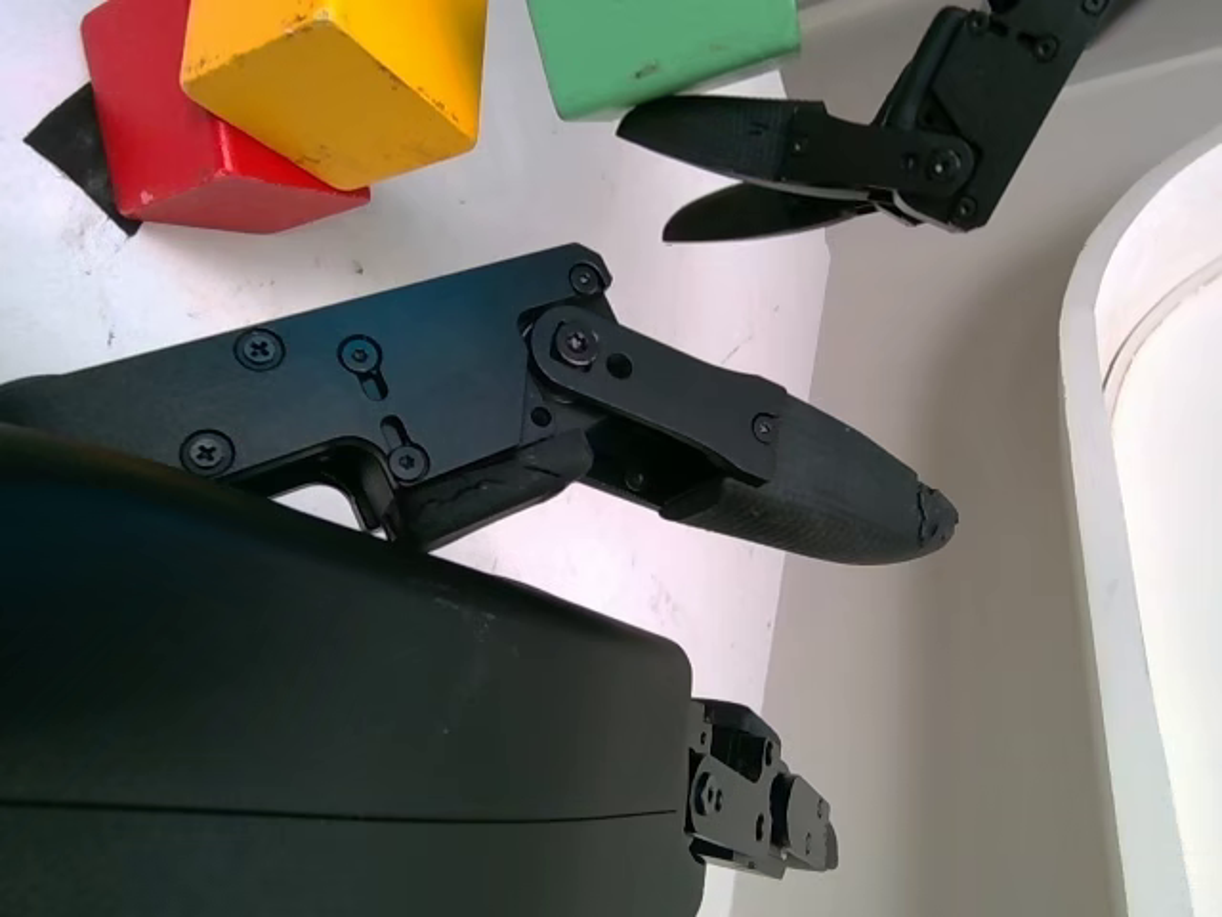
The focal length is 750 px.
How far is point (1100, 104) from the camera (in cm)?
150.2
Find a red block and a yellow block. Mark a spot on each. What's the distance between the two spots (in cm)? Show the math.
Red block: pixel (188, 170), depth ≈ 17.9 cm
Yellow block: pixel (358, 90), depth ≈ 16.0 cm
Gap across the image ≈ 4.9 cm
Depth gap = 17.9 − 16.0 = 1.9 cm
Straight-line distance = √(gap across the image² + depth gap²) = √(4.9² + 1.9²) = 5.3 cm
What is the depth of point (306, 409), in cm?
7.6
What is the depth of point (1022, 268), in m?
1.283
